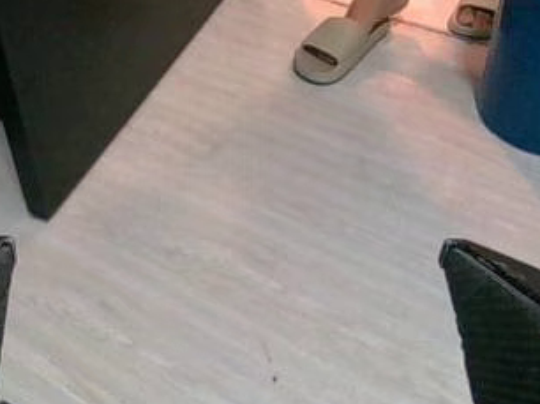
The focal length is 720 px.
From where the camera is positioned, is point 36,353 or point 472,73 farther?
point 472,73

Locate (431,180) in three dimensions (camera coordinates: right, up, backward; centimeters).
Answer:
(23.3, 3.2, -110.1)

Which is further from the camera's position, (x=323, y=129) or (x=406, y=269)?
(x=323, y=129)

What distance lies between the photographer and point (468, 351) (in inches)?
4.35

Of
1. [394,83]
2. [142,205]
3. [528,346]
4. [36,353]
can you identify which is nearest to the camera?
[528,346]

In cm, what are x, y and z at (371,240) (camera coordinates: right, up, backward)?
(13.5, -5.2, -101.5)

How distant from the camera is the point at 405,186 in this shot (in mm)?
1090

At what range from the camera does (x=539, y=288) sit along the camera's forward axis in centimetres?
9.4

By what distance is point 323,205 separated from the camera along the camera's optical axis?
1.054 meters

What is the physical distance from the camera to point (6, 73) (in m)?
0.803

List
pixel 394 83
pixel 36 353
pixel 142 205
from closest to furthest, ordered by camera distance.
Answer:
pixel 36 353 → pixel 142 205 → pixel 394 83

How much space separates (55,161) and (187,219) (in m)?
0.205

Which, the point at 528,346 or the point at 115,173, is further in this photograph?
the point at 115,173

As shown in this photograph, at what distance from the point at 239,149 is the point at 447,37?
485 mm

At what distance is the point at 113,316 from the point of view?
90.5 cm

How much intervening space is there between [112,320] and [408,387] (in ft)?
1.194

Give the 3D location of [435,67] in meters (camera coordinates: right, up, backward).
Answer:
(0.282, 0.234, -1.291)

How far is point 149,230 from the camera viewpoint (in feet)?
3.293

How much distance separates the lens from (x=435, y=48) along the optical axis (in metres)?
1.333

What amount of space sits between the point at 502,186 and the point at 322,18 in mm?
495

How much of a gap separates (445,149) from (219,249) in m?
0.399

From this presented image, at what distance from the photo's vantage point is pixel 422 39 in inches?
53.13

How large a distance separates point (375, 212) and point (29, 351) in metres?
0.511
